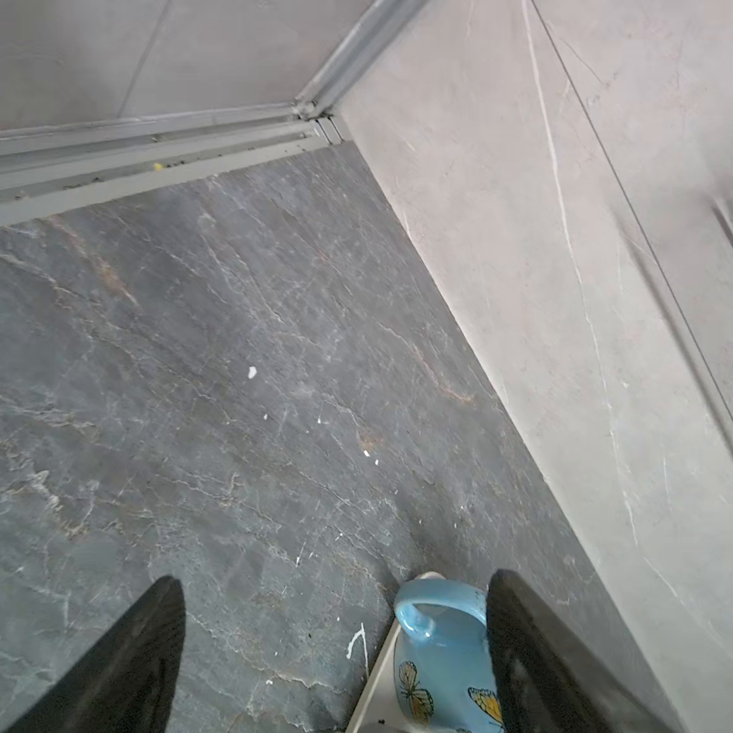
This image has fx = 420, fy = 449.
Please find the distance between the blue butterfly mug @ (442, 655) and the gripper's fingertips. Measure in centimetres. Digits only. 27.2
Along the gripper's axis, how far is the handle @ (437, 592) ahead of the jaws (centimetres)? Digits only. 13.7
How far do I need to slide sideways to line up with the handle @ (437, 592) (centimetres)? right 7.2
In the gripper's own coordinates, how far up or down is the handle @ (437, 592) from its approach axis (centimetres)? down 18.3
